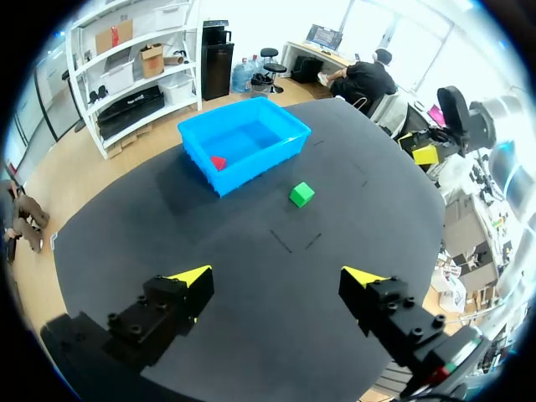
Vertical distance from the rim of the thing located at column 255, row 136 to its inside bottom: 68 mm
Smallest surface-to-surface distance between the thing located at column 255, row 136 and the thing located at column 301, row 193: 61 mm
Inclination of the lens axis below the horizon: 58 deg
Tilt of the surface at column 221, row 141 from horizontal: 5 deg
